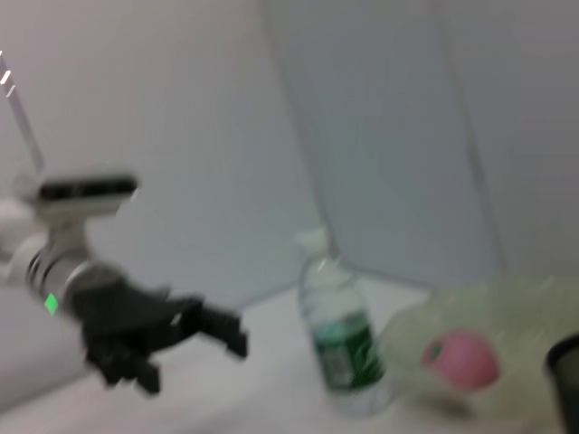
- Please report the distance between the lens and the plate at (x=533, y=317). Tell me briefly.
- 546 millimeters or so.
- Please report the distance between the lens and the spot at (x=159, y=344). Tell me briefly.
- 447 millimeters or so.
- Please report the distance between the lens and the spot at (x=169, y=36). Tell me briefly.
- 848 millimeters or so.
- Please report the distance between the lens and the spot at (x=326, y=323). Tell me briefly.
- 484 millimeters or so.
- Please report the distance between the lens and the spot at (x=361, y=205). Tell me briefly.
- 844 millimeters or so.
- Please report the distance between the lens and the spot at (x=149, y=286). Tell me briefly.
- 853 millimeters or so.
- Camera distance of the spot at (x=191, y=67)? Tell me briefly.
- Looks like 864 millimeters.
